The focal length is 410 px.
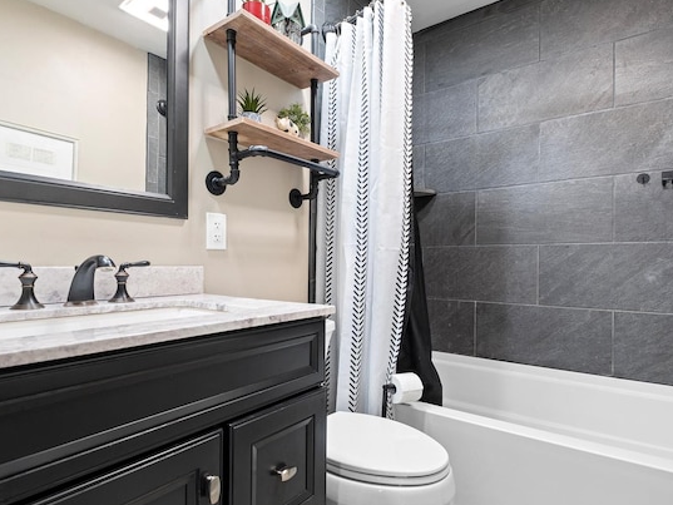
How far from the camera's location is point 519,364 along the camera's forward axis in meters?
2.27

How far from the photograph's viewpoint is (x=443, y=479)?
117 centimetres

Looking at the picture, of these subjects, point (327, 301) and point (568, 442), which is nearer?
point (568, 442)

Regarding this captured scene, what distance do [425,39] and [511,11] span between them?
0.53 metres

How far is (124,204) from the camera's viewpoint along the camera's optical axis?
1173mm

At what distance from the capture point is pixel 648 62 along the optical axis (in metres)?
2.00

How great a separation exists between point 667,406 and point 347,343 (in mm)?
1457

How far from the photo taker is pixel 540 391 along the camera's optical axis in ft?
7.08

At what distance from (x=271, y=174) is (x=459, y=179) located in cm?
132

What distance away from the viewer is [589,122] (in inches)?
83.6

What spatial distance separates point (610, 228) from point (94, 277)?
221 cm

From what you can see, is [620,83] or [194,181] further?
[620,83]

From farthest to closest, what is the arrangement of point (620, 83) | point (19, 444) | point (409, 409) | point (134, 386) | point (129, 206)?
point (620, 83)
point (409, 409)
point (129, 206)
point (134, 386)
point (19, 444)

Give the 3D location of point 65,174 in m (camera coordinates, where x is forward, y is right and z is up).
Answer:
(1.07, -0.71, 0.20)

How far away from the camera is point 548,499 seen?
143 cm

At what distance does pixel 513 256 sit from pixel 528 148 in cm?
60

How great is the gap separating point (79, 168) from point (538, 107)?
220cm

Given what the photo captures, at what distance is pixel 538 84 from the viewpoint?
2276 mm

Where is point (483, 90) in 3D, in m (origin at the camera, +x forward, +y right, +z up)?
(2.46, 0.86, 0.95)

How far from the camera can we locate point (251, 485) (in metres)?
0.81

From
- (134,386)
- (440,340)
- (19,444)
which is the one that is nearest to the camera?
(19,444)

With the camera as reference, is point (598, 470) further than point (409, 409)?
No

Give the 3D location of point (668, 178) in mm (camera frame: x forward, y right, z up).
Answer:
(1920, 1515, 336)
